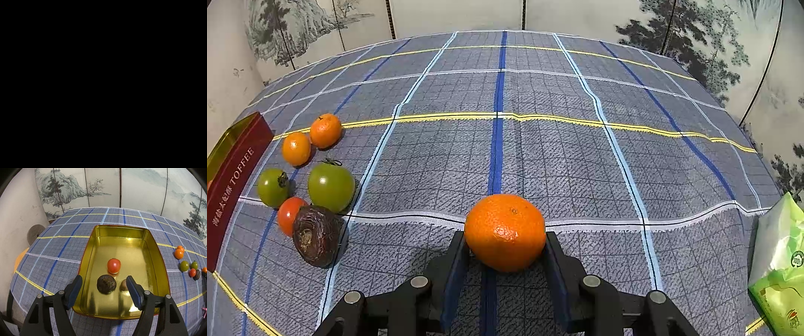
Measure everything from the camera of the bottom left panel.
Any idea how wide the dark wrinkled passion fruit at [106, 283] is?
A: 0.024 metres
B: 0.014 metres
C: 0.040 metres
D: 0.068 metres
Answer: C: 0.040 metres
Would you mind estimating how wide the red tomato at [114, 265] is?
A: 0.053 metres
B: 0.017 metres
C: 0.030 metres
D: 0.009 metres
Answer: C: 0.030 metres
So how far away from us is the dark wrinkled passion fruit at [106, 283] in this picture?
A: 0.462 metres
B: 0.257 metres
C: 0.829 metres
D: 0.143 metres
Answer: D: 0.143 metres
